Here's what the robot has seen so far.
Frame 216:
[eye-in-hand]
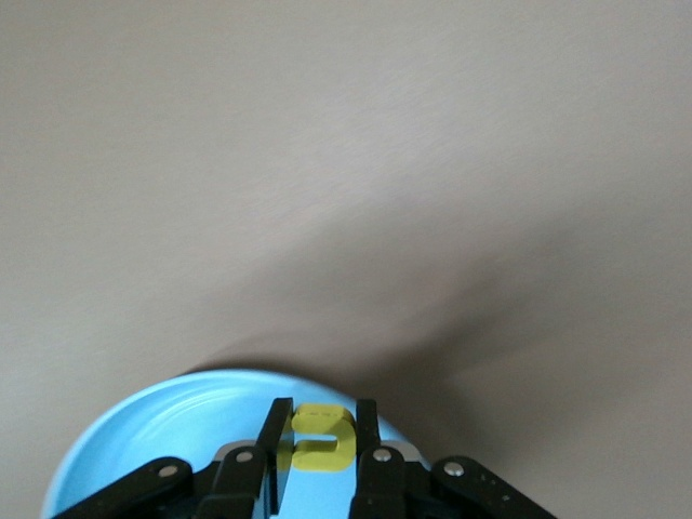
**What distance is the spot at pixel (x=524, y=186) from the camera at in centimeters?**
Approx. 18.3 centimetres.

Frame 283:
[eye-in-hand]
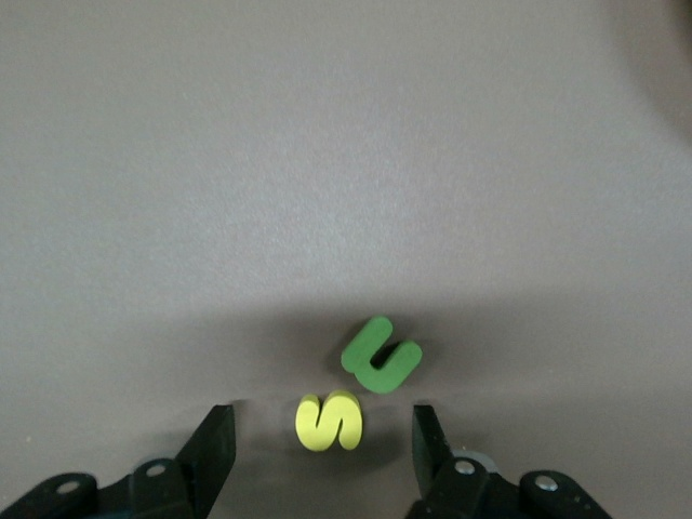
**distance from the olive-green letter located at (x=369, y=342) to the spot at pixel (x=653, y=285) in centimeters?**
Approx. 11.6 centimetres.

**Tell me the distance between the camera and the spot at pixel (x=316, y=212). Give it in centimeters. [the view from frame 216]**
Approx. 19.2 centimetres.

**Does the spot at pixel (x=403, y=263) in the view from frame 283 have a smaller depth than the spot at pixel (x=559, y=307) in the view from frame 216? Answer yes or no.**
Yes.

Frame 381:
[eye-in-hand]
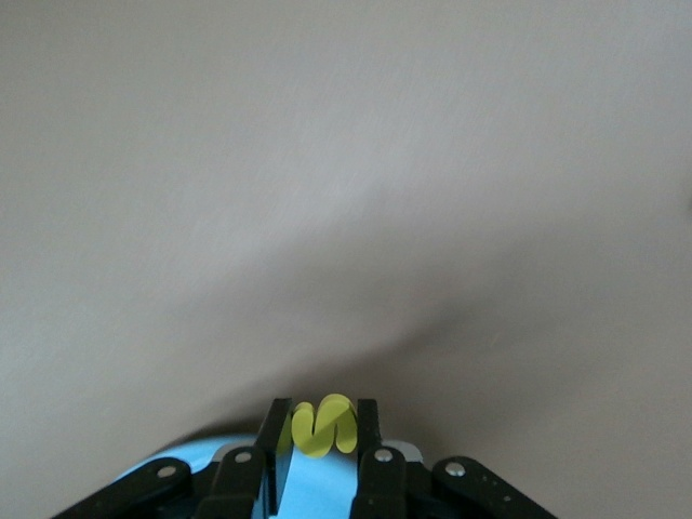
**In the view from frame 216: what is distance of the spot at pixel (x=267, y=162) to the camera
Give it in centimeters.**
Approx. 19.2 centimetres.

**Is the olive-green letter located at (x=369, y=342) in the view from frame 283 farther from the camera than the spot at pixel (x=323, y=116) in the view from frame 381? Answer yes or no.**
No.

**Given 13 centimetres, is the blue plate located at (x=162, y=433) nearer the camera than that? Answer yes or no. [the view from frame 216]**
No.

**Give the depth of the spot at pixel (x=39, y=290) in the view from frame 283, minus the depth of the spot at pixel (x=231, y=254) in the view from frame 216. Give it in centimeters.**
-3.8 centimetres.

